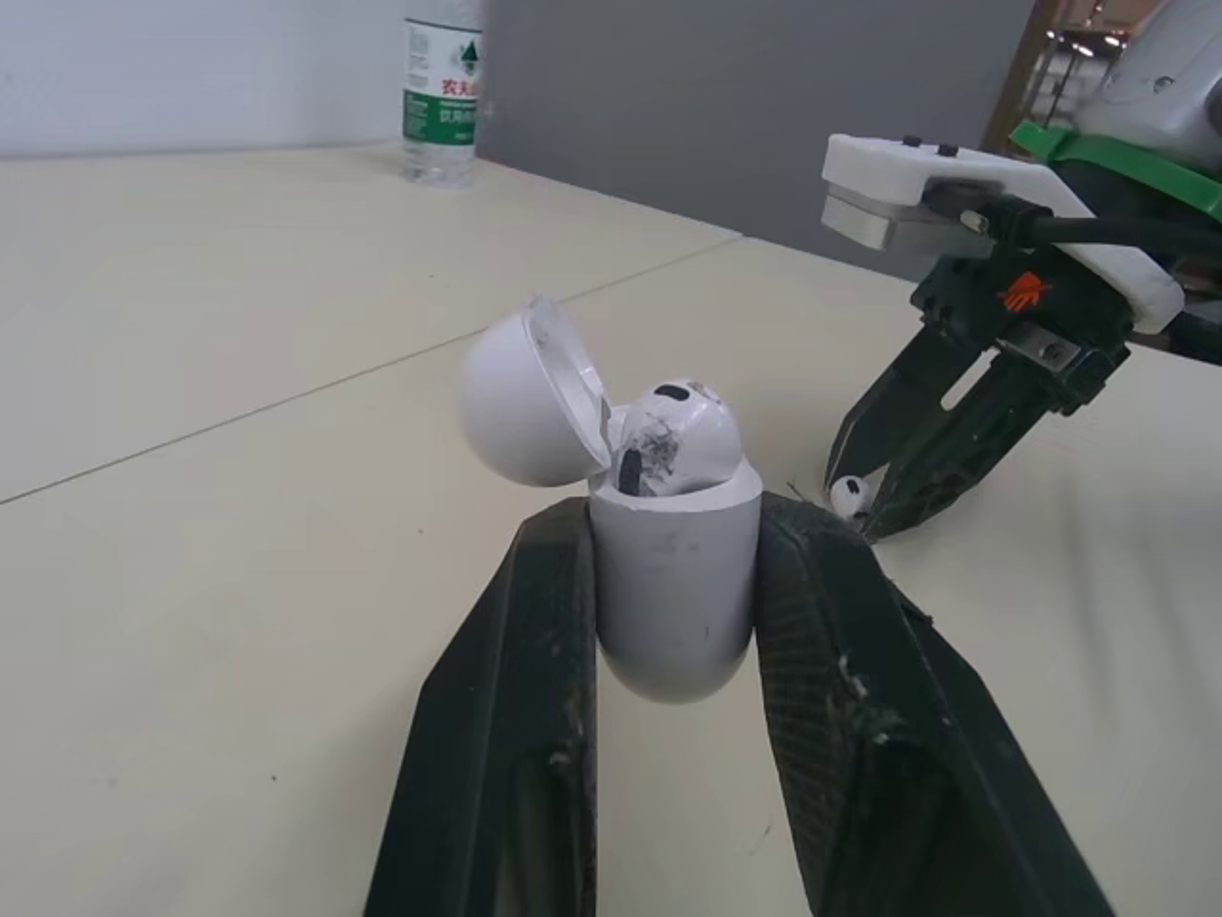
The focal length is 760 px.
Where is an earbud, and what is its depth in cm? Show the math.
Position in the image: (680, 444)
Opposite edges: (619, 447), (738, 428)
Size in pixels = √((738 - 619)² + (447 - 428)²) = 121 px
Actual size ≈ 1.3 cm
Distance from the camera = focal length · actual size / size in pixels = 760 · 1.3 / 121 = 8.2 cm
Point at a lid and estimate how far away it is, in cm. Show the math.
Position in the image: (531, 402)
Opposite edges: (492, 325), (571, 483)
Size in pixels = √((571 - 492)² + (483 - 325)²) = 177 px
Actual size ≈ 2.0 cm
Distance from the camera = focal length · actual size / size in pixels = 760 · 2.0 / 177 = 8.6 cm
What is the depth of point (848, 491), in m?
0.253
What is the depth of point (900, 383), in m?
0.246
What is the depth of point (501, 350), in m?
0.083
